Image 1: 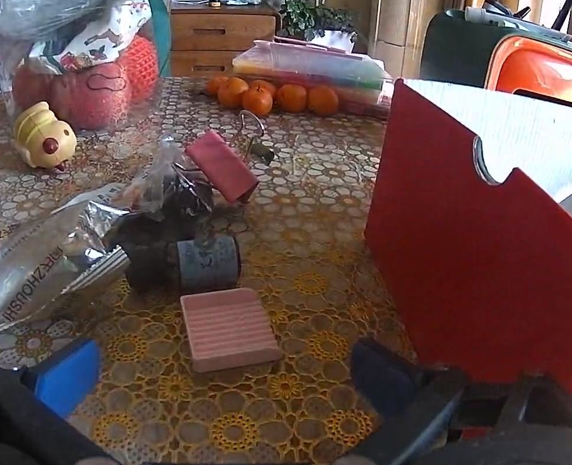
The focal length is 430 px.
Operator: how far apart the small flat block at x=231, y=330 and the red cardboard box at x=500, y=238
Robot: about 12.5 cm
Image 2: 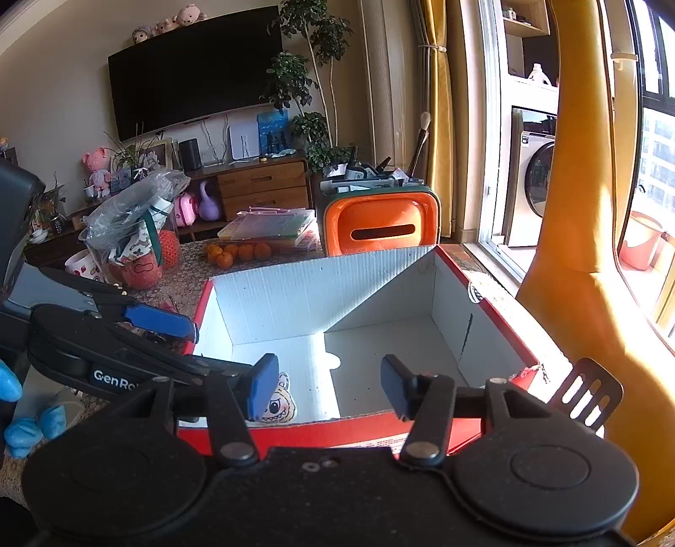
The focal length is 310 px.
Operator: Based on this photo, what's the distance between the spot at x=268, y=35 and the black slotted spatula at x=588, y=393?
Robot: about 207.9 cm
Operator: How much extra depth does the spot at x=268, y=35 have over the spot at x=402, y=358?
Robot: about 103.8 cm
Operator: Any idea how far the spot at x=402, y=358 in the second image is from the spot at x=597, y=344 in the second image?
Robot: about 38.0 cm
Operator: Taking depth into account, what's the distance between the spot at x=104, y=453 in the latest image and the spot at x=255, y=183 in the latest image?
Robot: about 178.0 cm
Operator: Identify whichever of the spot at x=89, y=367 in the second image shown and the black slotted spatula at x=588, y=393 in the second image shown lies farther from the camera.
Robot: the black slotted spatula at x=588, y=393 in the second image shown
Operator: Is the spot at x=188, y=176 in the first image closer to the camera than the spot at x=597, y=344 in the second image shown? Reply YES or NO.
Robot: YES
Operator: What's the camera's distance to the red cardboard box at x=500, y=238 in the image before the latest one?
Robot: about 14.6 cm
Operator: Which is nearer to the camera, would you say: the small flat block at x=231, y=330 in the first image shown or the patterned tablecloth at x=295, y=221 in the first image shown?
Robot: the small flat block
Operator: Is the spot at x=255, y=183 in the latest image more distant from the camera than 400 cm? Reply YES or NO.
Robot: NO
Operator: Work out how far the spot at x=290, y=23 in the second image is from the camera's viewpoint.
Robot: about 127.6 cm
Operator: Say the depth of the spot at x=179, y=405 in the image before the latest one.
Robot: about 17.1 cm
